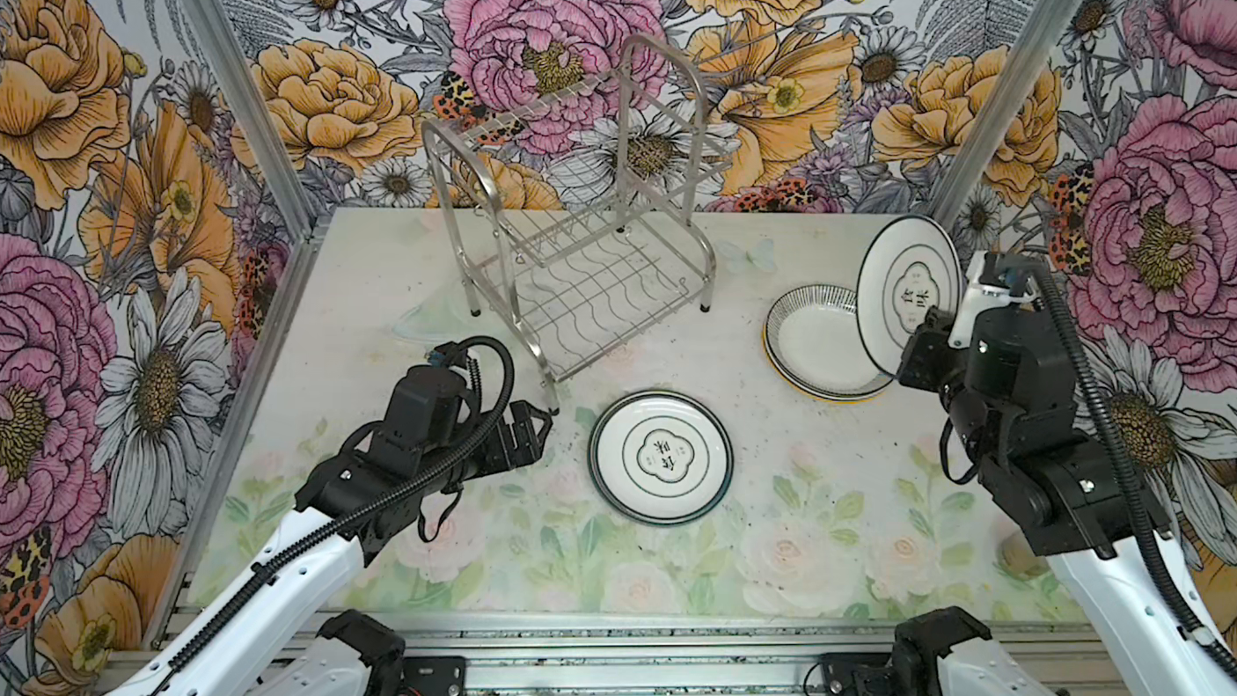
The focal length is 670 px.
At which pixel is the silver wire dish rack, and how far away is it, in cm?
(588, 245), 76.6 cm
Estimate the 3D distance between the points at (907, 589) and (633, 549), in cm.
34.2
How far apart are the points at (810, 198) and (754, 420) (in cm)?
48.8
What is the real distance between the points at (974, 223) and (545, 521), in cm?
90.3
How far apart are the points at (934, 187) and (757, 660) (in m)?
0.882
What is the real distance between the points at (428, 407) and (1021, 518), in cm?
47.0
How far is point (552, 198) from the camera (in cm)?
123.3
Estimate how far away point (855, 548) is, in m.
0.868
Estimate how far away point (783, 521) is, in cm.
88.7
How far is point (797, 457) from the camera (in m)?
0.941
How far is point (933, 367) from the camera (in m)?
0.617
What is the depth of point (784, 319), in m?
1.050
